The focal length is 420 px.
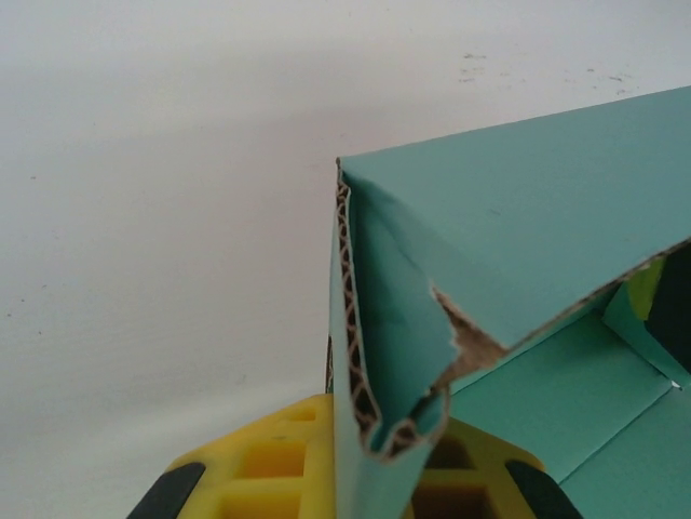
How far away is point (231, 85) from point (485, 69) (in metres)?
0.210

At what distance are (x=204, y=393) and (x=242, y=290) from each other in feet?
0.184

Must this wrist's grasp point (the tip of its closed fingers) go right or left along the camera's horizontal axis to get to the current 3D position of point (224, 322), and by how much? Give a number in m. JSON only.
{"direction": "left", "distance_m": 0.064}

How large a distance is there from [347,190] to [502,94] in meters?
0.304

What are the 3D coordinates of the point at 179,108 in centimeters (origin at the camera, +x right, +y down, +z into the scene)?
(-10.5, -9.7, 27.2)

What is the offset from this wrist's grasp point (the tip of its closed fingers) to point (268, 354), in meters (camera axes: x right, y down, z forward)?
(-0.040, 0.015, 0.128)

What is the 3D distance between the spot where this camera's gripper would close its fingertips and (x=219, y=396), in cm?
13.5

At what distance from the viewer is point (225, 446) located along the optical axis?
0.225 ft

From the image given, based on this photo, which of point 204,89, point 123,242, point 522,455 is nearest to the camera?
point 522,455

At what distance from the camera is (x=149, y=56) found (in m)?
0.283

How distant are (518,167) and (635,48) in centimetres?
44.1

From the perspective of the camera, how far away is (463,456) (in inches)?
2.60

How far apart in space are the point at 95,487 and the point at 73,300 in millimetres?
88

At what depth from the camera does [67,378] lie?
0.645ft

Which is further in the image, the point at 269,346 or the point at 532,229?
the point at 269,346

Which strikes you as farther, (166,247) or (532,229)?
(166,247)

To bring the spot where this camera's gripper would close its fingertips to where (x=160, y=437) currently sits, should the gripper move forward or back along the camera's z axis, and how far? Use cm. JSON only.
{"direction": "forward", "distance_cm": 10.2}

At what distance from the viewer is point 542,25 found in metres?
0.395

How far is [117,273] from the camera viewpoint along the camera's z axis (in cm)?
22.1

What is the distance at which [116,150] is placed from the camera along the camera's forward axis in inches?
9.83

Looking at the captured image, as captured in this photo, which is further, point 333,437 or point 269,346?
point 269,346

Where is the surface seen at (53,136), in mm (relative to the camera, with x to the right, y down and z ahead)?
(-168, -72, 245)

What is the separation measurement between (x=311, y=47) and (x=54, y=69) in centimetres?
17.2

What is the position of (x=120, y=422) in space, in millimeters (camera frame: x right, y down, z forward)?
(-102, 75, 194)

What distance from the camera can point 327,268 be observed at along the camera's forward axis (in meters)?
0.248

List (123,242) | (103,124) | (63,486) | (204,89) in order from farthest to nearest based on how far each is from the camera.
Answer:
(204,89) > (103,124) > (123,242) > (63,486)

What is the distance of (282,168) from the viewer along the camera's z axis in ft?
0.886
